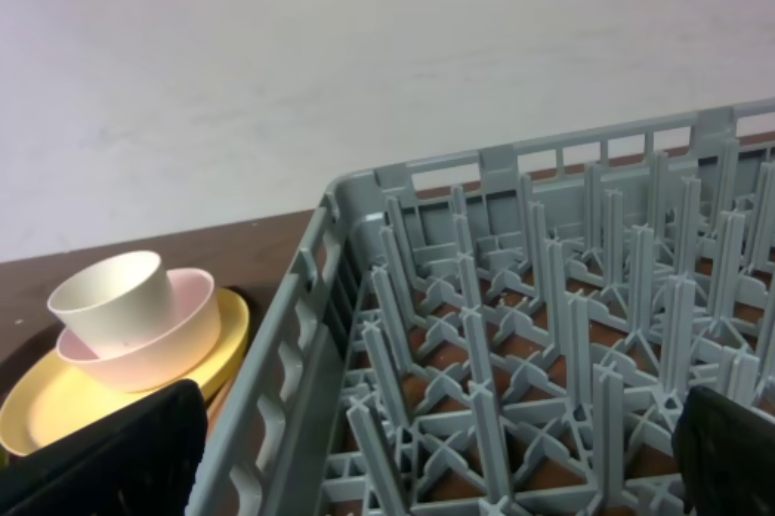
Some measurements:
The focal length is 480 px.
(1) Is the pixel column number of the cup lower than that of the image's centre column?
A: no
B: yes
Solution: B
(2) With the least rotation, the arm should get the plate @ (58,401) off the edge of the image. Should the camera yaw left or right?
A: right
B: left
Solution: A
